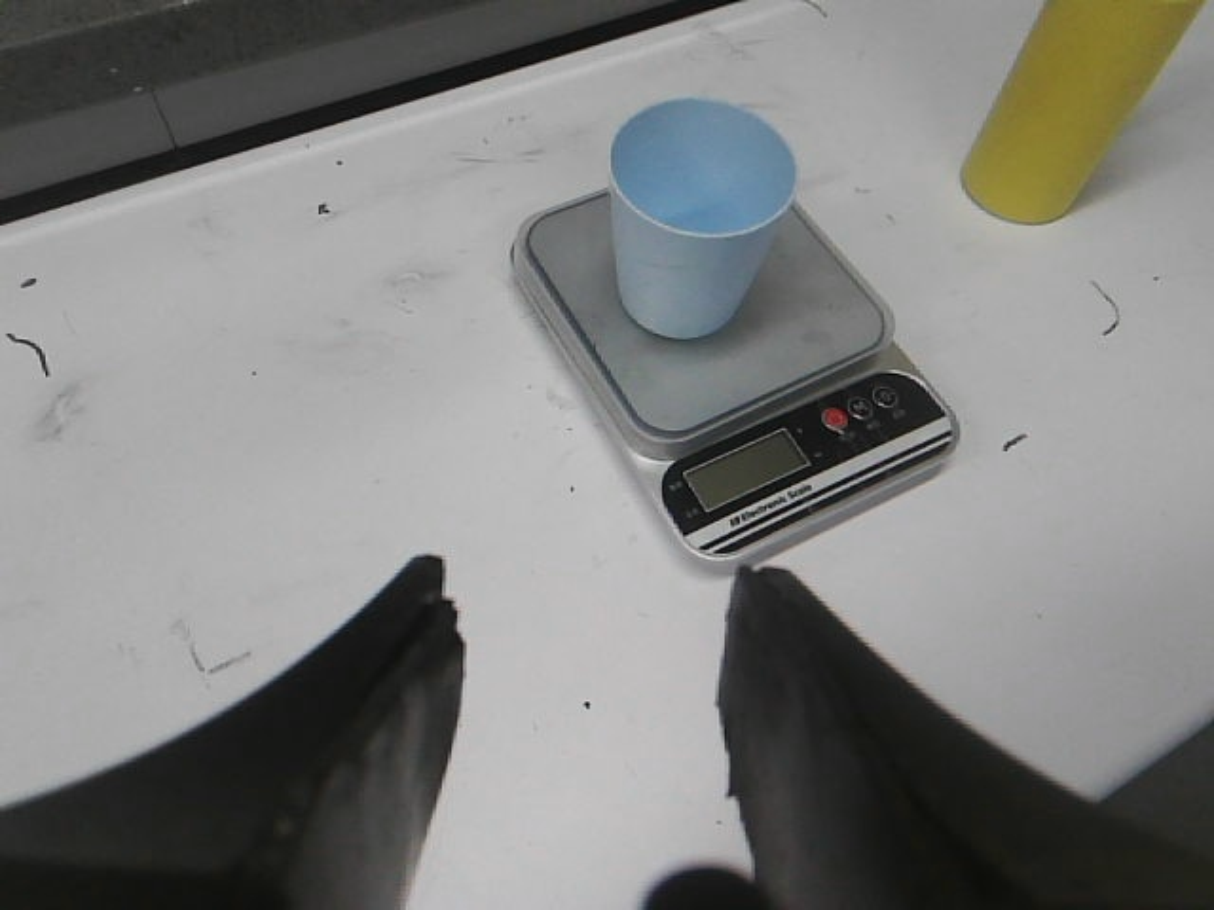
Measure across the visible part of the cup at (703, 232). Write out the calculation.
Physical span ≈ 9.9 cm
Edge pixels: (703, 99), (703, 334)
Span in the image = 334 − 99 = 235 px
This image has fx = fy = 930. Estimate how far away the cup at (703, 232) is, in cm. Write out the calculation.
Depth = focal length × physical span / span in the image = 930 × 9.9 / 235 = 39.2 cm
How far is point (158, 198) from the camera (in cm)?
50.4
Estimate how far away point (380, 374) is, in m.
0.450
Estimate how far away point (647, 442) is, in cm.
40.0
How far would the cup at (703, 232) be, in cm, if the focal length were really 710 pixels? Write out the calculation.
Depth = focal length × physical span / span in the image = 710 × 9.9 / 235 = 29.9 cm
